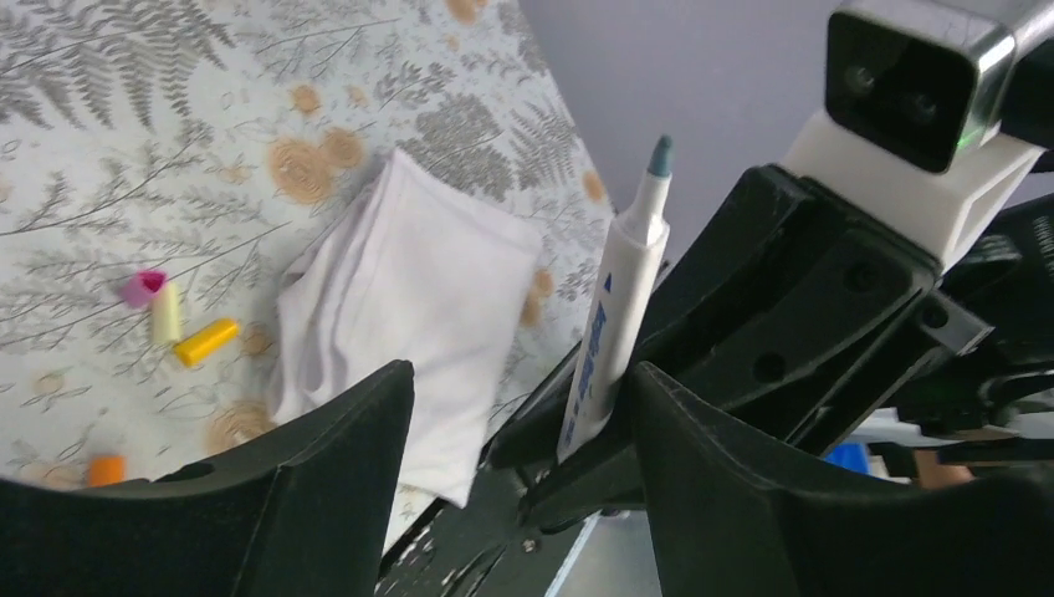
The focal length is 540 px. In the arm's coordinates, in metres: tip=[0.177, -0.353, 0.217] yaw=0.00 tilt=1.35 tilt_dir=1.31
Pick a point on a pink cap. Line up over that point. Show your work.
Pink cap: pixel (144, 285)
Going straight down, the gripper lands at: (519, 373)
Error right in the image ≈ -0.056 m
Error up in the image ≈ 0.059 m
Image right, in the arm's axes = (cos(yaw), sin(yaw)) = (cos(0.00), sin(0.00)) = (1.000, 0.000)
Image up, in the arm's axes = (-sin(yaw), cos(yaw)) = (0.000, 1.000)
Move = error right * image right + error up * image up = -0.056 * (1.000, 0.000) + 0.059 * (0.000, 1.000) = (-0.056, 0.059) m
Goal = tip + move = (0.177, -0.353) + (-0.056, 0.059) = (0.121, -0.294) m
Distance to move = sqrt((-0.056)^2 + 0.059^2) = 0.081 m
Lined up before the move (within 0.02 m)? 0.081 >= 0.02, so no
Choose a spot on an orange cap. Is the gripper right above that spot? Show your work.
Orange cap: pixel (107, 465)
Going straight down, the gripper lands at: (519, 373)
Error right in the image ≈ -0.047 m
Error up in the image ≈ -0.019 m
Image right, in the arm's axes = (cos(yaw), sin(yaw)) = (cos(0.00), sin(0.00)) = (1.000, 0.000)
Image up, in the arm's axes = (-sin(yaw), cos(yaw)) = (0.000, 1.000)
Move = error right * image right + error up * image up = -0.047 * (1.000, 0.000) + (-0.019) * (0.000, 1.000) = (-0.047, -0.019) m
Goal = tip + move = (0.177, -0.353) + (-0.047, -0.019) = (0.130, -0.372) m
Distance to move = sqrt((-0.047)^2 + (-0.019)^2) = 0.051 m
Lined up (within 0.02 m)? 0.051 >= 0.02, so no
